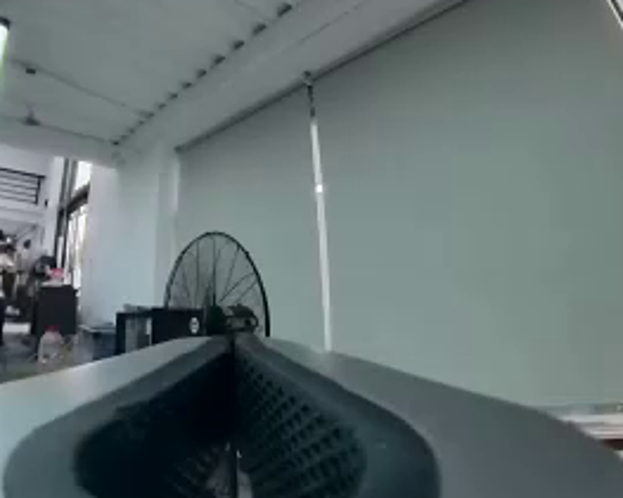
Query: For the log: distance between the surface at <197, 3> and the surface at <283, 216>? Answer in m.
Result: About 1.61 metres, straight-line.
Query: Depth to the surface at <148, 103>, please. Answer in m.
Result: The camera is 3.14 metres from the surface at <148, 103>.
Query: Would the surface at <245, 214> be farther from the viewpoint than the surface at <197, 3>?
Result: Yes
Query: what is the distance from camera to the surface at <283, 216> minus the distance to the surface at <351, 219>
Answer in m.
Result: Just about 0.34 metres.
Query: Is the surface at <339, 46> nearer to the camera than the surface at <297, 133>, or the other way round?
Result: The surface at <339, 46>, it seems.
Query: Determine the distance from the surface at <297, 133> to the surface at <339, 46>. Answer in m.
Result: The distance is about 0.68 metres.
